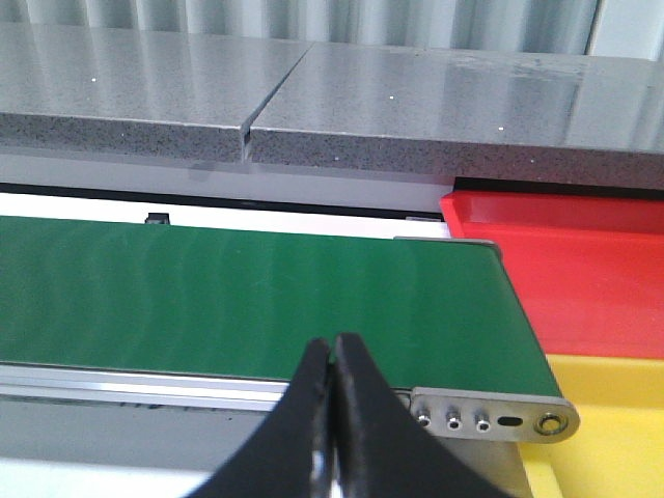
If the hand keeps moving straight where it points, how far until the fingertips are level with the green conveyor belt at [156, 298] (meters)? 0.174 m
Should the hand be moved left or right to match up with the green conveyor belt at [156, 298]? Left
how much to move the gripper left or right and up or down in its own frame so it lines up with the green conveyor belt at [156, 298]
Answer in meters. Left: 0.107 m / down: 0.070 m
